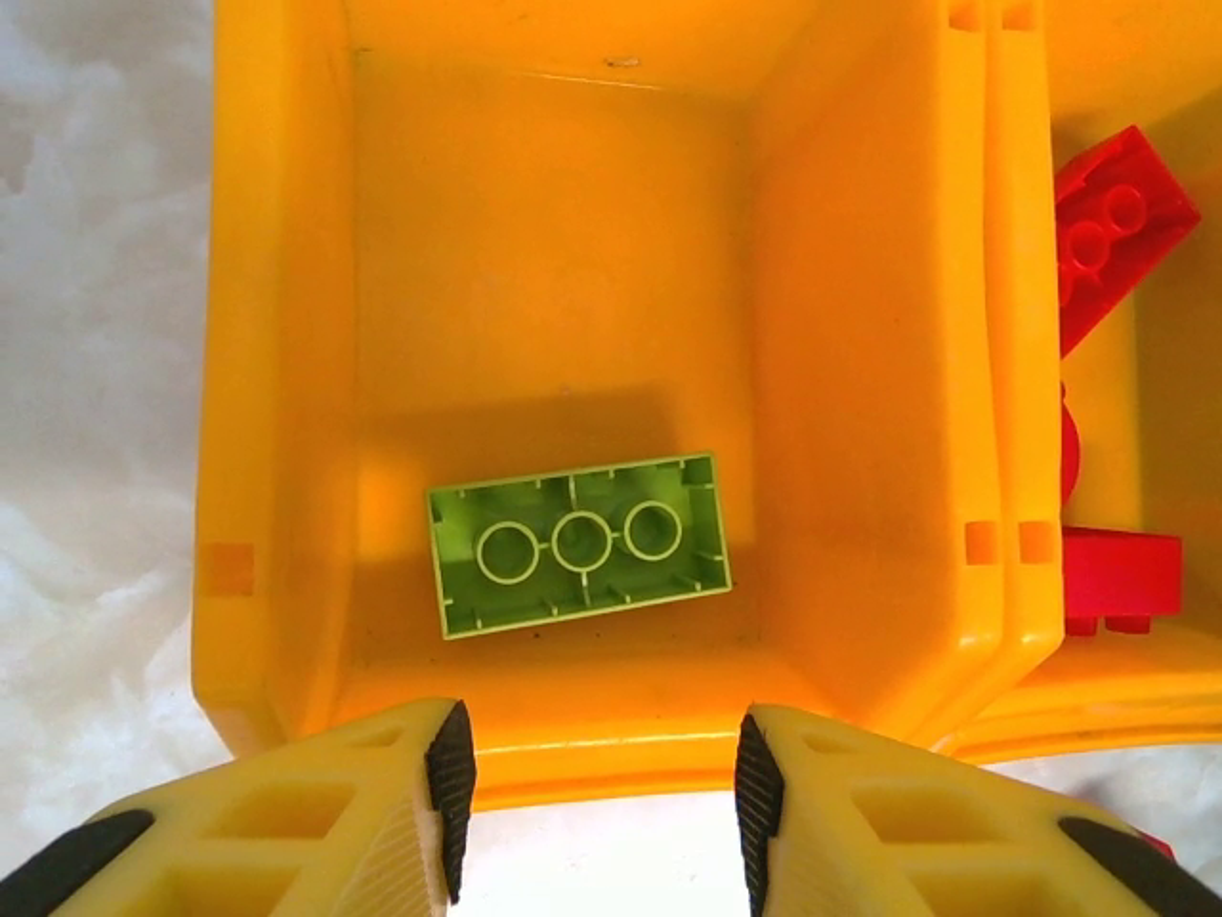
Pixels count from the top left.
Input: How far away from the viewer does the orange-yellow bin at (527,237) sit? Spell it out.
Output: eighteen centimetres
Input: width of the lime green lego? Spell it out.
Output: three centimetres
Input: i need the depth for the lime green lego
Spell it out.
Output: sixteen centimetres
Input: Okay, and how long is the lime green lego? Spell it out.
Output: six centimetres
